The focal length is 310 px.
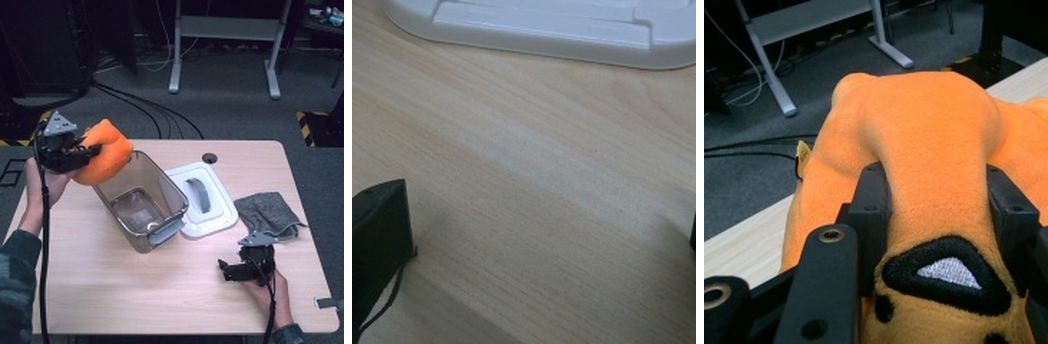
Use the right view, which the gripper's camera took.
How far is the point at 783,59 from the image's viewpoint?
2189 mm

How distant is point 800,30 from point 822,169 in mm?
2013

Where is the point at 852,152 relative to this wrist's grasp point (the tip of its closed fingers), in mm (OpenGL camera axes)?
(-28, 15, -3)

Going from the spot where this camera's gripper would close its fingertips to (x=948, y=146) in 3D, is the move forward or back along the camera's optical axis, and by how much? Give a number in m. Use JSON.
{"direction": "back", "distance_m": 0.022}

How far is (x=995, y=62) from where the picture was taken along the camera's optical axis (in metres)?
1.641

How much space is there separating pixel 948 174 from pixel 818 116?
5.473 ft

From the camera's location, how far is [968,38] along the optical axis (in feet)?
6.756

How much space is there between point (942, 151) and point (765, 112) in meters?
1.855

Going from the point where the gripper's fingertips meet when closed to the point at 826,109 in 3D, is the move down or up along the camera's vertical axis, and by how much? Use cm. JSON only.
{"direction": "up", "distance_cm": 34.8}

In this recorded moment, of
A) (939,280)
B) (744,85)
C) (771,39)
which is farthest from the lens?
(744,85)

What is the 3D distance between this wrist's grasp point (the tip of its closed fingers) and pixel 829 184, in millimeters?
36

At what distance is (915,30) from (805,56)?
32.08 inches

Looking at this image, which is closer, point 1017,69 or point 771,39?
point 1017,69

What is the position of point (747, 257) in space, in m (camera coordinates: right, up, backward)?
(-0.159, -0.107, -0.403)

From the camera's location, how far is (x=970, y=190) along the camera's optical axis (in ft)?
0.268

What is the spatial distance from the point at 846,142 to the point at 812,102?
1756 mm

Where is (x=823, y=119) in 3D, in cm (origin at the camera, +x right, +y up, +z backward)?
(-27.2, 27.6, -167.2)

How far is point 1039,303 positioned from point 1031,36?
1555 millimetres

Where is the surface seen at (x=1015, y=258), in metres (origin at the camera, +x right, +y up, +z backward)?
(0.035, -0.022, -0.075)

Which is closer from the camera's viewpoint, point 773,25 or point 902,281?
point 902,281

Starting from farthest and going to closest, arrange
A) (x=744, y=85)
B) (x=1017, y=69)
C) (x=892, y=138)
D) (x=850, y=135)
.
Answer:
(x=744, y=85) > (x=1017, y=69) > (x=850, y=135) > (x=892, y=138)

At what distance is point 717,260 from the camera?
0.408 metres

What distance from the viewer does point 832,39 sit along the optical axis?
2.338 metres

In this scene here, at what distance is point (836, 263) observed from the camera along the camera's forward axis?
0.208ft

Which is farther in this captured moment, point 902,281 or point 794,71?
point 794,71

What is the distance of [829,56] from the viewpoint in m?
2.172

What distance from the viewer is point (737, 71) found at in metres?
2.045
